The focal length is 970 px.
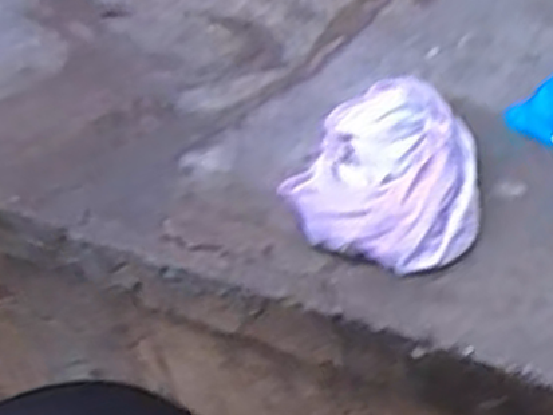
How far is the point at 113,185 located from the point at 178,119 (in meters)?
0.07

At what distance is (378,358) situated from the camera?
0.60 meters

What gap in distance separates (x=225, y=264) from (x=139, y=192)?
0.10 metres

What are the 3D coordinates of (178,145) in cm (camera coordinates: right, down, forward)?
(-6.8, -4.4, 73.0)

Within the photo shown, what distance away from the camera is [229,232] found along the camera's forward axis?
2.132ft

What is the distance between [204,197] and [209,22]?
8.47 inches

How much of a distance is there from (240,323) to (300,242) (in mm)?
68

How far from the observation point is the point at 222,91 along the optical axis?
29.89 inches

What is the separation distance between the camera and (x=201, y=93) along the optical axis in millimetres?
763

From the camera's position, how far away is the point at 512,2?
770 millimetres

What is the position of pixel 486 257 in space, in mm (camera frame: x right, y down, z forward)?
(130, 31, 596)

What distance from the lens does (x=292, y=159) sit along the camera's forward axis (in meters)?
0.67

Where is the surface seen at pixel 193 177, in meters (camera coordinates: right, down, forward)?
(-0.055, -0.020, 0.695)

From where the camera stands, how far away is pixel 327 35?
2.611 feet

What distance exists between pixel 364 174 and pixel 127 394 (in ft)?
0.75

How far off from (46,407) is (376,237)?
234mm

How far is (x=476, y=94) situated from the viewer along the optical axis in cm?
72.1

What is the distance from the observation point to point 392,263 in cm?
58.6
